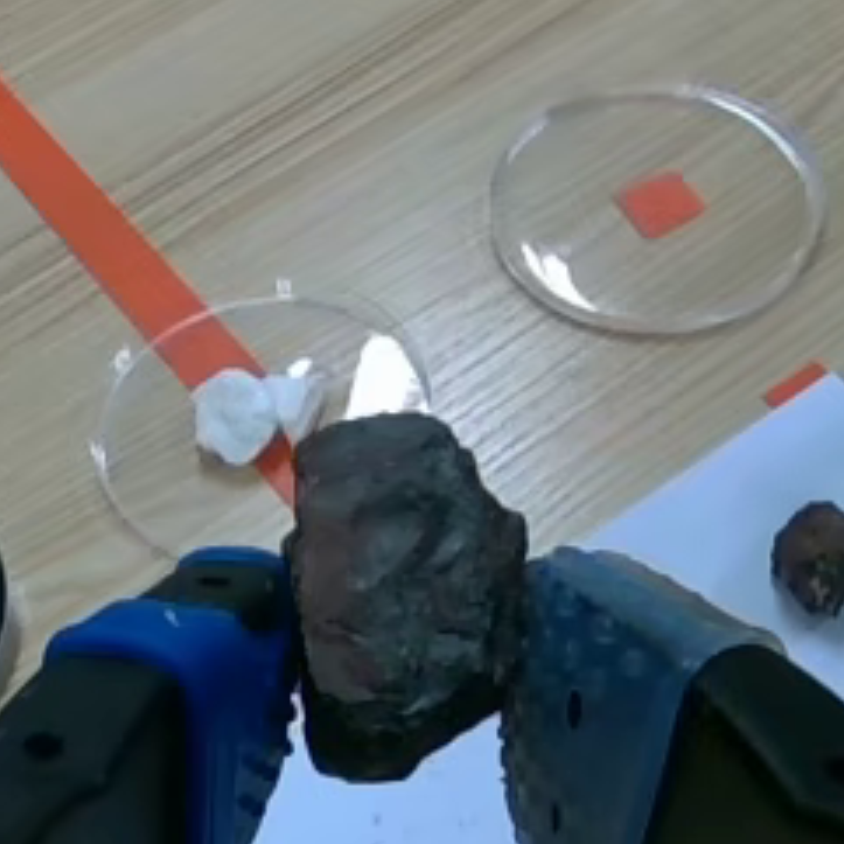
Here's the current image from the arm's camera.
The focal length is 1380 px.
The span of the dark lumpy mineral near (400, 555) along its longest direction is 35 mm.
